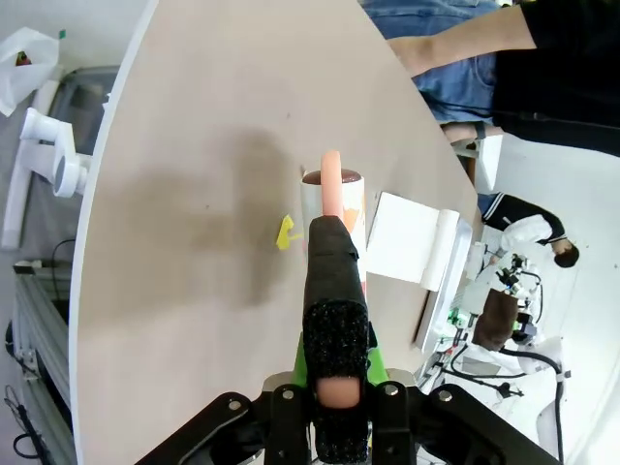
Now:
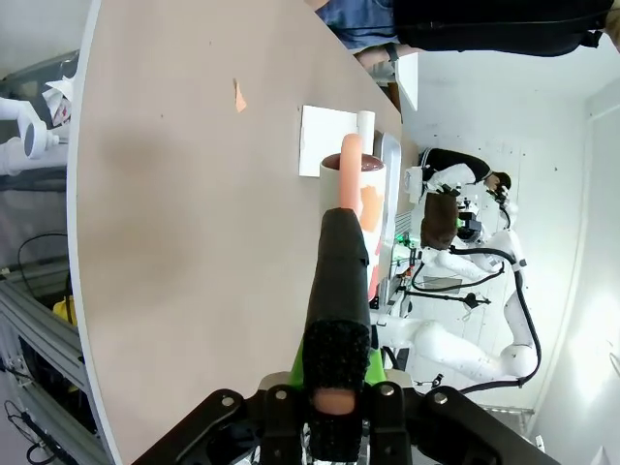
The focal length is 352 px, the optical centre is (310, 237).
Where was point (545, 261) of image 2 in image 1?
[586, 361]
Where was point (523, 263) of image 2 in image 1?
[568, 374]
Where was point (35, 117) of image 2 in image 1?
[70, 149]
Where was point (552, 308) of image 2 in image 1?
[581, 410]
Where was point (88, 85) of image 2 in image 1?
[106, 159]
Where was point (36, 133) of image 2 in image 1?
[66, 170]
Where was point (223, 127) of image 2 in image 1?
[281, 218]
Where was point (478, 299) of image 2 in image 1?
[511, 390]
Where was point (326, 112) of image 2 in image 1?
[406, 204]
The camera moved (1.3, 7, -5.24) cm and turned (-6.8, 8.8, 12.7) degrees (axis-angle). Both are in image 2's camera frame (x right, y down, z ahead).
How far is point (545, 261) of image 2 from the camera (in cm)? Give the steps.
Match in image 1: (586, 361)
Lens distortion: too large to triangulate
Depth: about 330.3 cm
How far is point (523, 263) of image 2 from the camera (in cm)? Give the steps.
Match in image 1: (568, 374)
Lens distortion: too large to triangulate
Depth: about 106.2 cm
